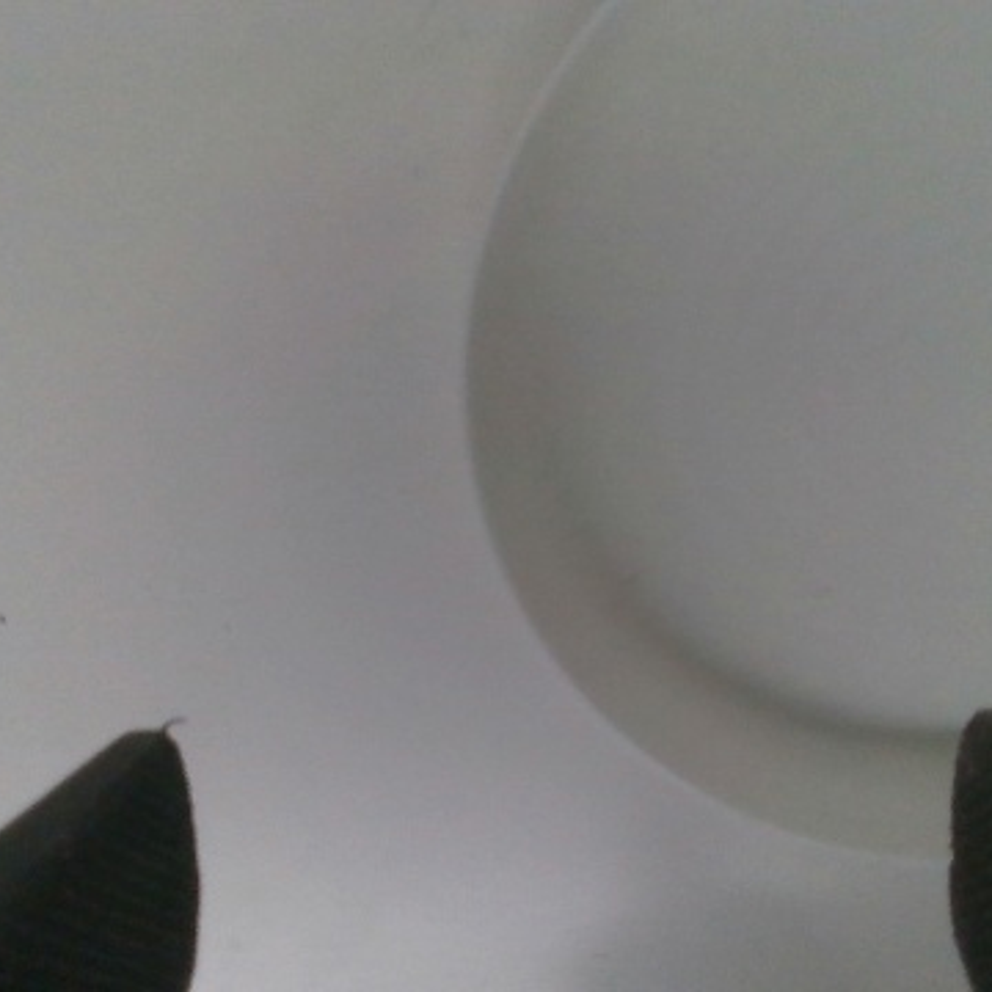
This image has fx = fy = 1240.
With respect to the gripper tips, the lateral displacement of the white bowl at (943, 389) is 0.070m to the right.
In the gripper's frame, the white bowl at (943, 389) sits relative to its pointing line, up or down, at 0.006m up.
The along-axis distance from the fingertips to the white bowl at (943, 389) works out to 0.115m.
